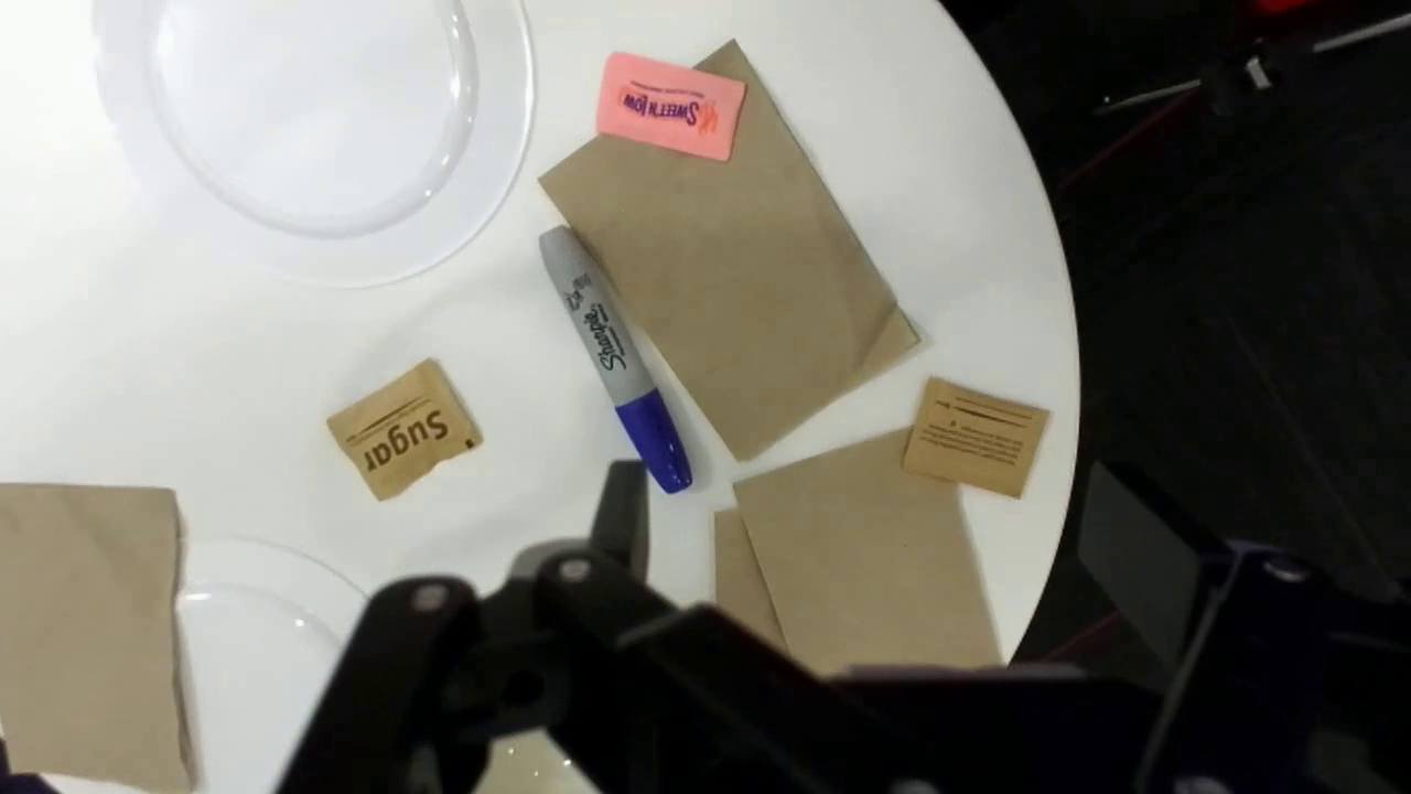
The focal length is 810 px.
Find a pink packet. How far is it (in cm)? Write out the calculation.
Pixel: (671, 104)
Edges: (600, 90), (737, 123)
Size in pixels = sqrt((737 - 600)^2 + (123 - 90)^2) = 141 px
True size ≈ 6.2 cm
Distance = focal length * true size / size in pixels = 810 * 6.2 / 141 = 35.6 cm
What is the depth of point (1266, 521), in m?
1.252
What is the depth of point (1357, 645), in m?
0.110
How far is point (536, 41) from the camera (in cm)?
35.7
